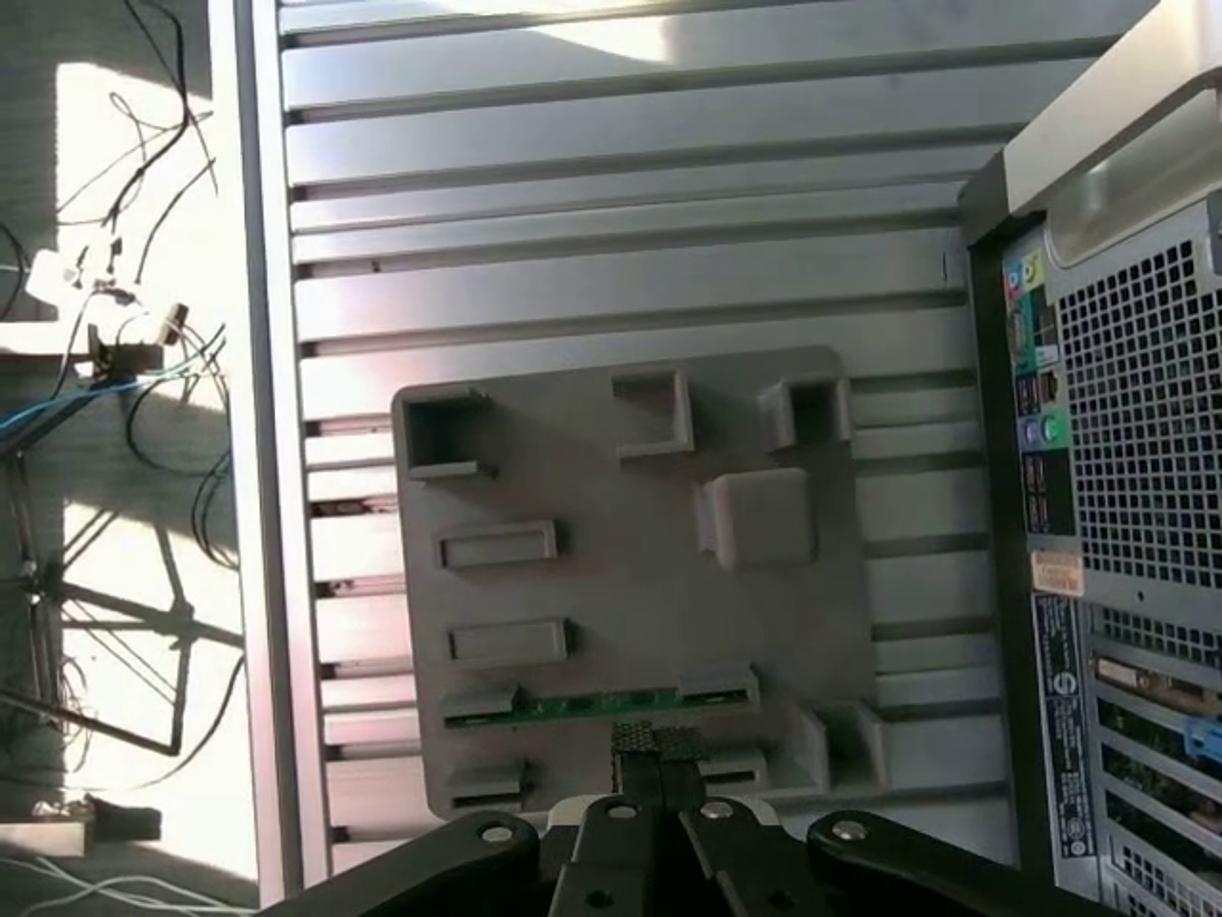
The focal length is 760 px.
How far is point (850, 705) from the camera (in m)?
0.354
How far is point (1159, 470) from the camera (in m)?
0.255
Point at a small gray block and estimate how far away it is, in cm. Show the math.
Position in the image: (757, 524)
Edge pixels: (750, 473), (760, 566)
Span in pixels = √((760 - 750)² + (566 - 473)²) = 94 px
Actual span ≈ 2.7 cm
Depth = focal length · actual span / span in pixels = 760 · 2.7 / 94 = 21.8 cm
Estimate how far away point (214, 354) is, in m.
1.220
